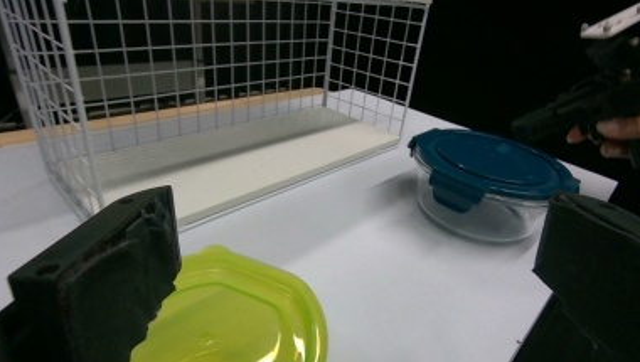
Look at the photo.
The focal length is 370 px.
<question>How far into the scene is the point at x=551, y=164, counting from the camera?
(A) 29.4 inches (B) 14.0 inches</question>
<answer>(B) 14.0 inches</answer>
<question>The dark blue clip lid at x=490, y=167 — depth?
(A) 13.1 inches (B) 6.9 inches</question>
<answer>(A) 13.1 inches</answer>
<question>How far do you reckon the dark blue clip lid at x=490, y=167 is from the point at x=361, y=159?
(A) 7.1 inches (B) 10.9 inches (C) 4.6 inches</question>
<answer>(A) 7.1 inches</answer>
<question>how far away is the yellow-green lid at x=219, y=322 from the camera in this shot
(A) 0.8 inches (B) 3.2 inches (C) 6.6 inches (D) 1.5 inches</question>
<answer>(C) 6.6 inches</answer>
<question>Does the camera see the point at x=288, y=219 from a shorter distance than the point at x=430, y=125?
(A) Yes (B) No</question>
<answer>(A) Yes</answer>
